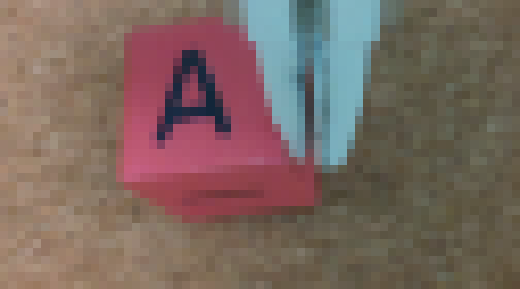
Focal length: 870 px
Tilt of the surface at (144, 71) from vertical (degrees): 11
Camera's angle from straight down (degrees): 21
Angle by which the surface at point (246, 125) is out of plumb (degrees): 41
